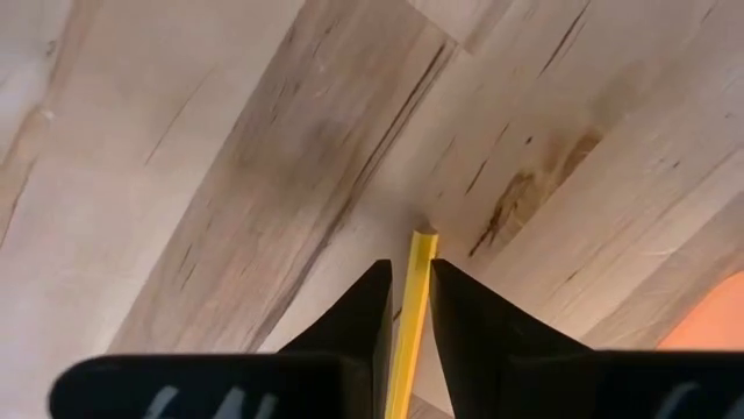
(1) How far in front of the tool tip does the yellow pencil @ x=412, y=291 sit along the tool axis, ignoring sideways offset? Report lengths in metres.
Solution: Roughly 0.010 m.
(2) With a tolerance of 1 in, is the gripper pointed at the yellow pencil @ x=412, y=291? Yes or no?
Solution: Yes.
